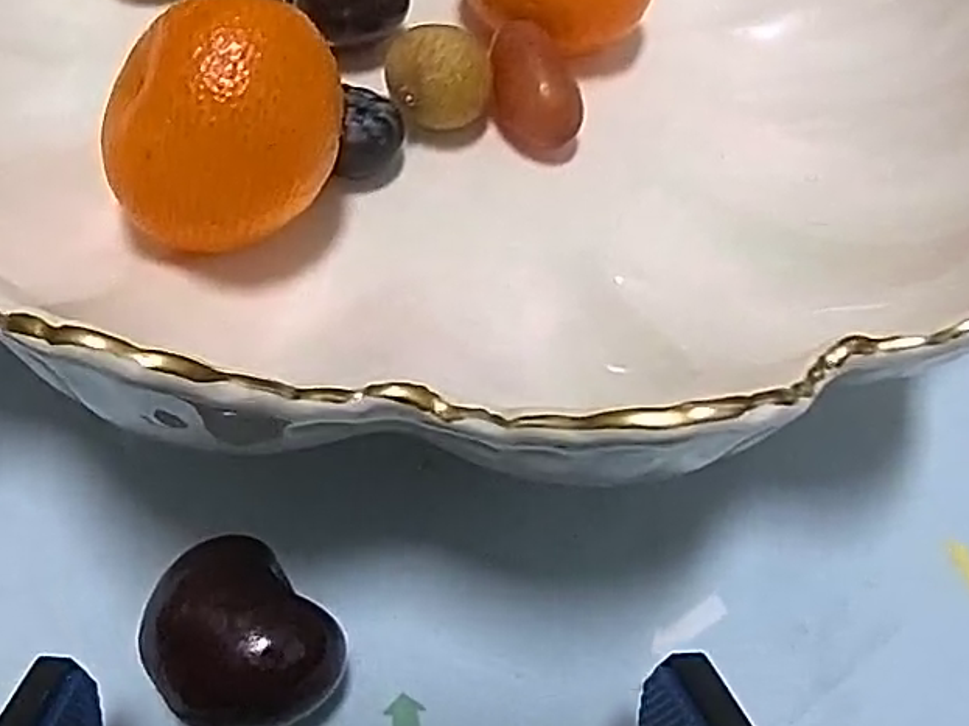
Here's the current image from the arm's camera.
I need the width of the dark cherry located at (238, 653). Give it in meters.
Looks like 0.03 m.

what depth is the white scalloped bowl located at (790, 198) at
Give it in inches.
7 in or so.

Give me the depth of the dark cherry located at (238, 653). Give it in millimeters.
Depth: 128 mm.

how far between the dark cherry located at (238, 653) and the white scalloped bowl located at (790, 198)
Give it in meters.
0.15 m or so.

